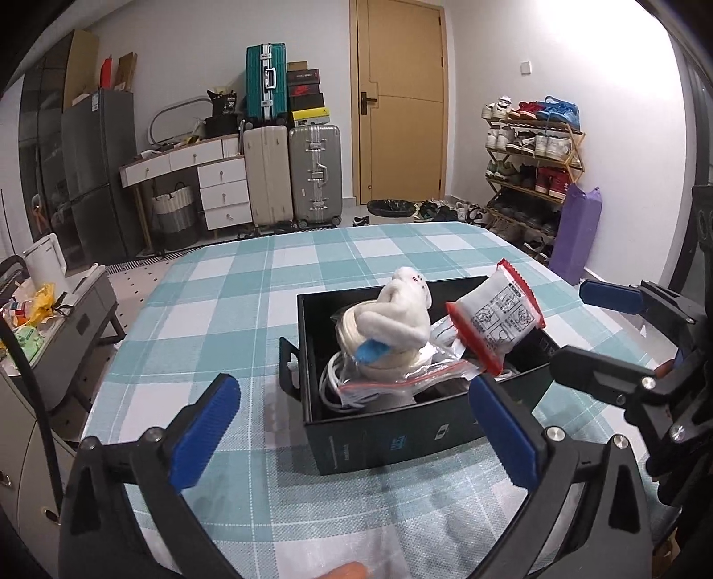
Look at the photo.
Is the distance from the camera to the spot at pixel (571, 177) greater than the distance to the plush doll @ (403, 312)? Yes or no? yes
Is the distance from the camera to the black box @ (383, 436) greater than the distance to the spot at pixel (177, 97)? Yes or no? no
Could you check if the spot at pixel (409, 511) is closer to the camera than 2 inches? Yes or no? no
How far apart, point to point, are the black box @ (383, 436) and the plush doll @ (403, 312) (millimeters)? 70 millimeters
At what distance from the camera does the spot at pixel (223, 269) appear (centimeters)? 41.8 centimeters
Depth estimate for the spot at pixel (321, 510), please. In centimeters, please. 13.4 centimeters
